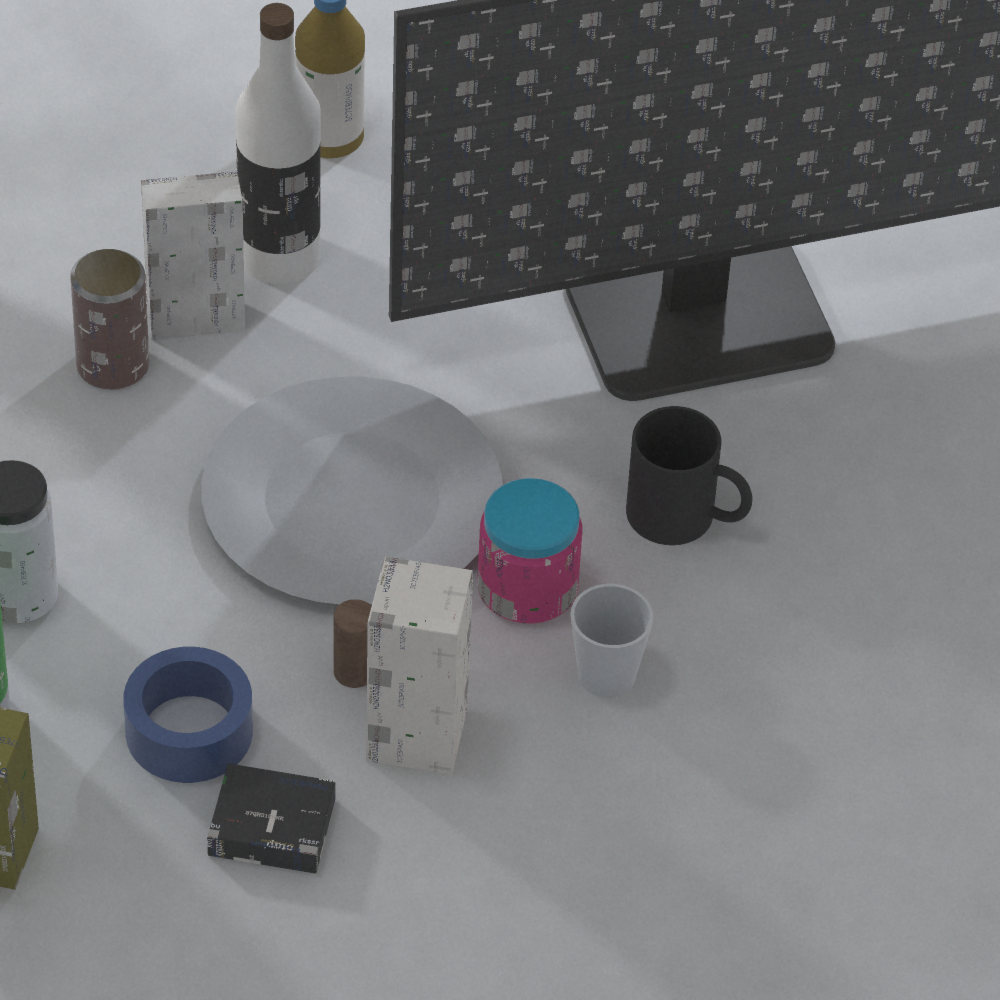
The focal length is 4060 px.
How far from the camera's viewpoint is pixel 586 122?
11.478 feet

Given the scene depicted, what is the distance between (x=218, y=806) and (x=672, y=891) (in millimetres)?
378

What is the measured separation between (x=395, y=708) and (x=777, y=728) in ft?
1.102

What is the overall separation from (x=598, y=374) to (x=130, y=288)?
437 mm

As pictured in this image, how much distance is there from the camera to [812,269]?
149.14 inches

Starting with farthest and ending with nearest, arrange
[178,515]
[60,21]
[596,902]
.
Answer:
[60,21] > [178,515] > [596,902]

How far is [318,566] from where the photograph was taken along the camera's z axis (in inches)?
138.73

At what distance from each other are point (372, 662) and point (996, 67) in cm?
80.6

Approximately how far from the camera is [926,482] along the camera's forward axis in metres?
3.620

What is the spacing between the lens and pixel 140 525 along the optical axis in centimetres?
355.7

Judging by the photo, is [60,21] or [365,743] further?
[60,21]

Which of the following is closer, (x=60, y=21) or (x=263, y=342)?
(x=263, y=342)

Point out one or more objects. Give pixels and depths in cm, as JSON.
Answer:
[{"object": "jar", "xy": [529, 551], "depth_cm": 342.4}, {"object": "box", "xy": [271, 818], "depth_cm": 332.2}]

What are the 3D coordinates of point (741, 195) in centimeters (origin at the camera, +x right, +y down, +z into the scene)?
(21.5, -27.2, 362.6)

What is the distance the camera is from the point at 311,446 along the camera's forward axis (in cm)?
361.8

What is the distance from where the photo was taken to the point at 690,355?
369.8 cm

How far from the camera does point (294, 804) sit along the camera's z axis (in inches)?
131.16

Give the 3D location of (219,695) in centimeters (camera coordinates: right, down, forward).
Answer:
(-23.6, 16.5, 342.0)
